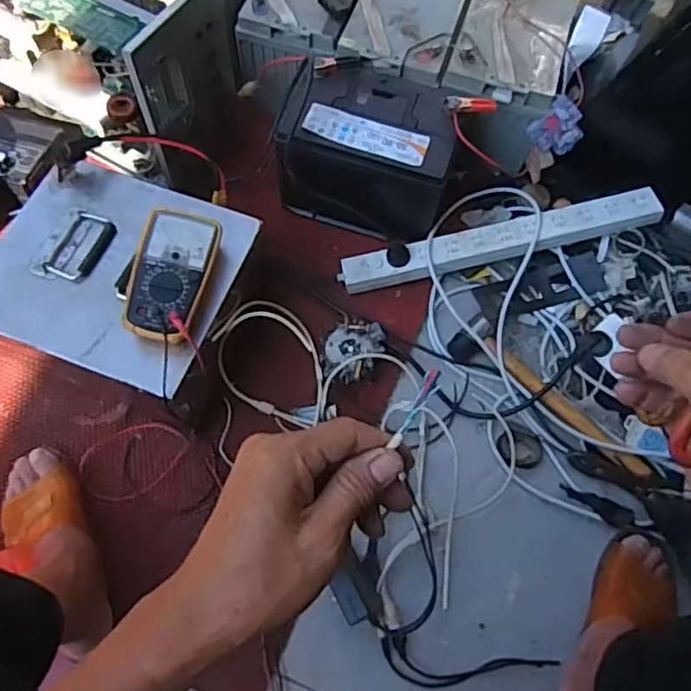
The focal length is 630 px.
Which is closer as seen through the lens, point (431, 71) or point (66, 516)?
point (66, 516)

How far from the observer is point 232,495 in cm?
34.6

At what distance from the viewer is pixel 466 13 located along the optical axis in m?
0.942

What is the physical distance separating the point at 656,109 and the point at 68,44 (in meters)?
0.934

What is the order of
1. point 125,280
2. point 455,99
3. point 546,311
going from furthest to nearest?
point 546,311
point 455,99
point 125,280

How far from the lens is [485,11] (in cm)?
94.1

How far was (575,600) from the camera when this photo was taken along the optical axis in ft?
2.784

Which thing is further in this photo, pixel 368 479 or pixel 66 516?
pixel 66 516

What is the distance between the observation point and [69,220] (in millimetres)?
816

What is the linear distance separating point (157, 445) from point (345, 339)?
29.7 centimetres

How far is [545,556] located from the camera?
86.5 centimetres

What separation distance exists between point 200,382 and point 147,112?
1.239 feet

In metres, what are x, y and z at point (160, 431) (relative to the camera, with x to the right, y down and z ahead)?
(-0.252, 0.113, 0.878)

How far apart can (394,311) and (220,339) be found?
28.6cm

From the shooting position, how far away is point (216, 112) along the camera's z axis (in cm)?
97.1

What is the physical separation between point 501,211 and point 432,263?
178mm

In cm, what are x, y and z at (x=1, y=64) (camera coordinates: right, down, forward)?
(-55.1, -45.1, 95.0)

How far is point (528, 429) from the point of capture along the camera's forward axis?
91.7 centimetres

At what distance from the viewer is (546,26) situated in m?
0.935

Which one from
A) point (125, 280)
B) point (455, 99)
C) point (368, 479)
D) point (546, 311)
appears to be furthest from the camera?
point (546, 311)

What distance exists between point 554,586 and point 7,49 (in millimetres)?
1098

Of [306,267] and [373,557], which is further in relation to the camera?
[306,267]

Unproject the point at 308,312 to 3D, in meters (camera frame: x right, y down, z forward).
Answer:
(-0.055, -0.054, 0.955)
